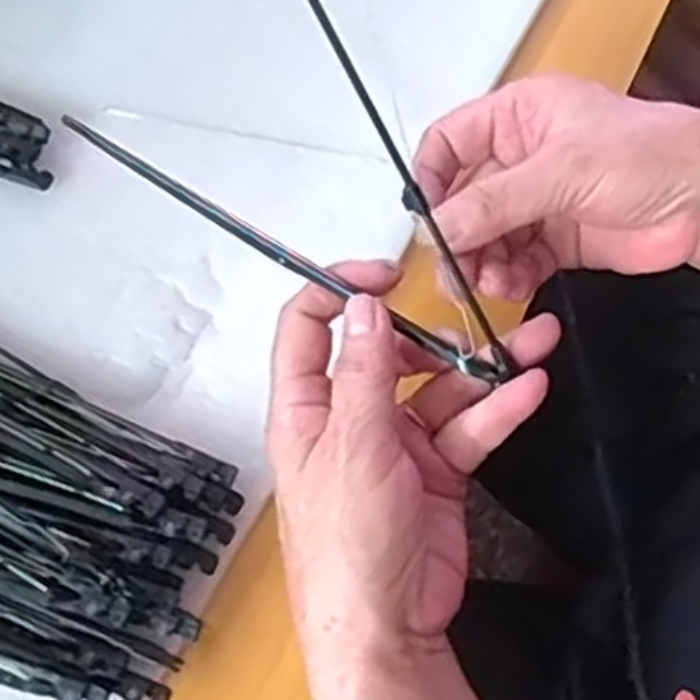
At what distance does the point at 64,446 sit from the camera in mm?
362

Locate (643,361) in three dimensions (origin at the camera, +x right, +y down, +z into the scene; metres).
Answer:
(0.155, 0.006, 0.462)

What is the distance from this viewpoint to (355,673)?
292 mm

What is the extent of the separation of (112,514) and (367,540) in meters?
0.115

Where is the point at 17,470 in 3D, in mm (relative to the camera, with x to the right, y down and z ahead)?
(-129, 47, 364)

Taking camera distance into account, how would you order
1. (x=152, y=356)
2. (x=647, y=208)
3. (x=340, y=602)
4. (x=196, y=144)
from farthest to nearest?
(x=196, y=144) > (x=152, y=356) > (x=647, y=208) > (x=340, y=602)

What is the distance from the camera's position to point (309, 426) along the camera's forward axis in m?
0.322

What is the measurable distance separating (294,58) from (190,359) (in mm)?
167

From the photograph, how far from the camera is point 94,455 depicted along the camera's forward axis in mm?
364

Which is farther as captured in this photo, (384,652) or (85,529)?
(85,529)

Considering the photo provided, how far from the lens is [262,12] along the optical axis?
46.4 cm

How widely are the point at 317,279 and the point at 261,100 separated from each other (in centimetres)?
15.1

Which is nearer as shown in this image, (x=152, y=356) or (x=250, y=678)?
(x=250, y=678)

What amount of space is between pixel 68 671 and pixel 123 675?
0.019m

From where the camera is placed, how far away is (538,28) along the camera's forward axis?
497mm

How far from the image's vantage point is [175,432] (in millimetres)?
386

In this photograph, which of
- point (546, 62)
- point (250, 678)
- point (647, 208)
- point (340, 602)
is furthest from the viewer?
point (546, 62)

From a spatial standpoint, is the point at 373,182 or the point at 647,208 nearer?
the point at 647,208

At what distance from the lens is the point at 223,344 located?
40.6cm

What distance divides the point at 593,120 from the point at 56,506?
254 mm

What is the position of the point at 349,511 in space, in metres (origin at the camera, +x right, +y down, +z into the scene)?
(0.000, 0.052, 0.292)

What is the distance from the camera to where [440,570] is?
0.323 m

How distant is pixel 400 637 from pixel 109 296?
0.679ft
